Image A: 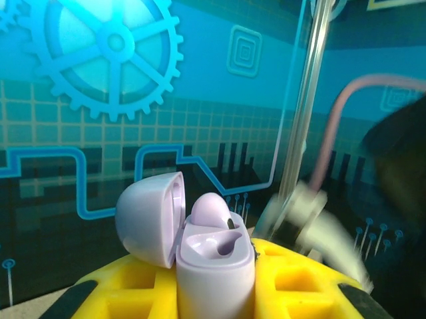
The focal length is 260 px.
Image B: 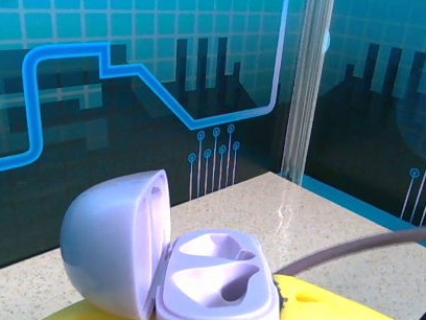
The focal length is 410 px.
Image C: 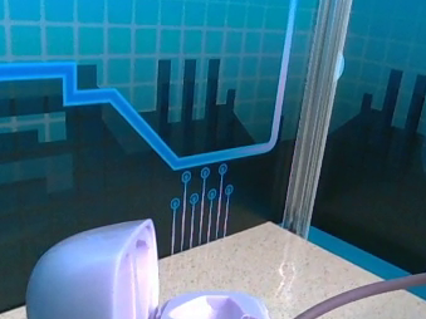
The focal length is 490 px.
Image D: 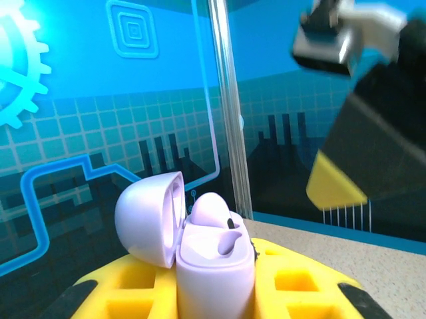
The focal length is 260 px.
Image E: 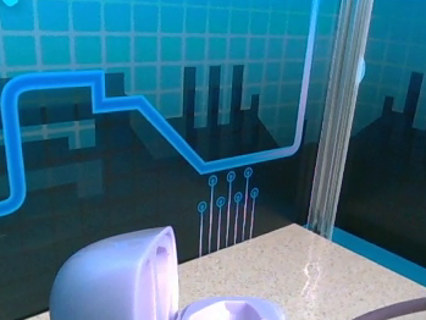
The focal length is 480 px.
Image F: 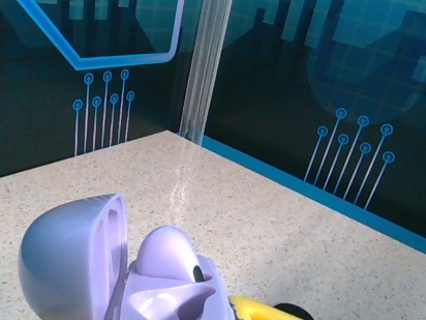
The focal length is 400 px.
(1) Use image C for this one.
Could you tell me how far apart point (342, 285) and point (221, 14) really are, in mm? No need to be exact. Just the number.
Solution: 423
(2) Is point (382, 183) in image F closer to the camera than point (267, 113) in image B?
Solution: Yep
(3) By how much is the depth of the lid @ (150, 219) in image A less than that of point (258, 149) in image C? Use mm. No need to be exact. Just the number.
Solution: 756
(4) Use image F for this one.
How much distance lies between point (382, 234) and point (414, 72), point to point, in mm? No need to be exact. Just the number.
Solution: 237
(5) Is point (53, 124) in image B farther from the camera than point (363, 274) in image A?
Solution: Yep
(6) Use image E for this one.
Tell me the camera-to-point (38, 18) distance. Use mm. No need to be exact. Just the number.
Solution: 509
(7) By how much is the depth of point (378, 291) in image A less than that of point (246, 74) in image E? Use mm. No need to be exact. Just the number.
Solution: 553
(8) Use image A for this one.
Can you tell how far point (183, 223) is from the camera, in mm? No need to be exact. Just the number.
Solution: 82
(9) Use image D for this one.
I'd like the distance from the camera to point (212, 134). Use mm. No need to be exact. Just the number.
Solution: 753
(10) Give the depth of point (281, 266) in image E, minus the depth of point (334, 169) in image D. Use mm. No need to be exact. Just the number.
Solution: 596
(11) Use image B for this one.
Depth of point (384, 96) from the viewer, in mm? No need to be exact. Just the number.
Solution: 742
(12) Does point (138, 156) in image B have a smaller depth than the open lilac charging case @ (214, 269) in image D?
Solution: Nope
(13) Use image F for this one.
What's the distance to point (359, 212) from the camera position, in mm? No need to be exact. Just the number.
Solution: 683
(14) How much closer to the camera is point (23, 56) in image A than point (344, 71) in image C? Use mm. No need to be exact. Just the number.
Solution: 422
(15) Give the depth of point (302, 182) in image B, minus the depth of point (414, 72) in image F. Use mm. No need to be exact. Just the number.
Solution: 314
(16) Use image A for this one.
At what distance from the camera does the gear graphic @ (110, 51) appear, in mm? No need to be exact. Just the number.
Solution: 472
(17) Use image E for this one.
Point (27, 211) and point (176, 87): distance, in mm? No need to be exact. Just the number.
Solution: 243
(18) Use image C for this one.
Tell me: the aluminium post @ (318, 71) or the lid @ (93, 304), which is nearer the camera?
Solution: lid
